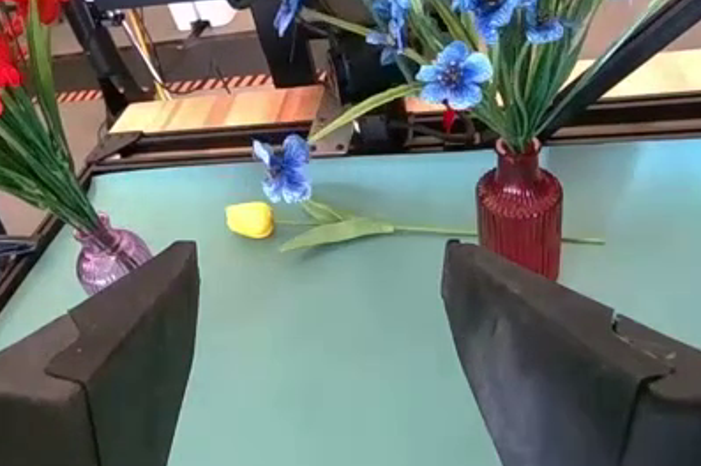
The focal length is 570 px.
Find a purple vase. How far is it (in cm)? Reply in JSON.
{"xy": [110, 258], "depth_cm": 44.9}
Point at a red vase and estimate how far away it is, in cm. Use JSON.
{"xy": [518, 207], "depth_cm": 39.5}
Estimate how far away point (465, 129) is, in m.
0.575
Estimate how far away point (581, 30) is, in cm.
32.8
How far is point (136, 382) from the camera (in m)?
0.072
